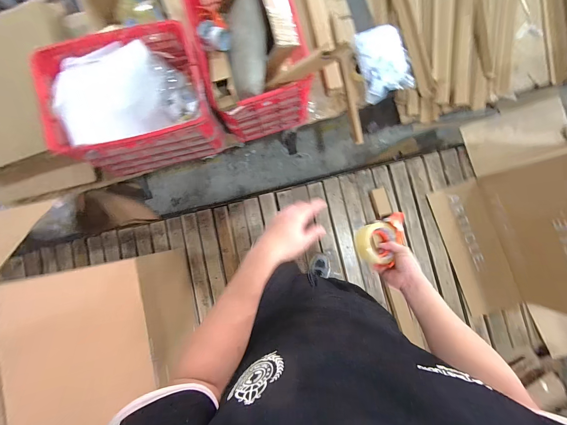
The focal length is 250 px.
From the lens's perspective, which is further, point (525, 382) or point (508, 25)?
point (525, 382)

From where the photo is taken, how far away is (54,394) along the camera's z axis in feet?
2.015

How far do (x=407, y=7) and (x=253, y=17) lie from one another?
2.772 feet

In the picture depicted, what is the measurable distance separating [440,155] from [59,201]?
2563 millimetres

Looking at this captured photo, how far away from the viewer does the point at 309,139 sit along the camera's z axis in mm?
2056

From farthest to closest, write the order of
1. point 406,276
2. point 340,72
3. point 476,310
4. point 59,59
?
point 476,310, point 340,72, point 59,59, point 406,276

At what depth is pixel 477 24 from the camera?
4.102 ft

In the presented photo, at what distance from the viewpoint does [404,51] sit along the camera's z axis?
4.082 ft

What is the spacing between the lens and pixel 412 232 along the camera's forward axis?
1474 millimetres

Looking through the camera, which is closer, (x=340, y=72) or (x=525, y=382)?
(x=340, y=72)

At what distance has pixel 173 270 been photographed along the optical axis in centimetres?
136.2

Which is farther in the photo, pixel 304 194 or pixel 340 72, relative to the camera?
pixel 304 194

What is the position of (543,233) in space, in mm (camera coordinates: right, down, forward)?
(1255, 99, 1196)

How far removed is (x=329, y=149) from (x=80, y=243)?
187.6 centimetres

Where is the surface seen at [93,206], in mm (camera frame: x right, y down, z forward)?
(-1416, -47, 1846)

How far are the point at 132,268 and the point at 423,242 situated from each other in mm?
1469

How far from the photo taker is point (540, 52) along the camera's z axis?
4.153 feet

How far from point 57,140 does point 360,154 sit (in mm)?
1881

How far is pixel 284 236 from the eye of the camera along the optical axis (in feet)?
1.535

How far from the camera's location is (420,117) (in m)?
1.326

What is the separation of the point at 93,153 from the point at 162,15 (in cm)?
76.1

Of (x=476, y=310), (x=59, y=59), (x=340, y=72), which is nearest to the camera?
(x=59, y=59)

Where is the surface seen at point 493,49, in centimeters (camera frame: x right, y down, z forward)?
(105.0, -81.6, 124.0)
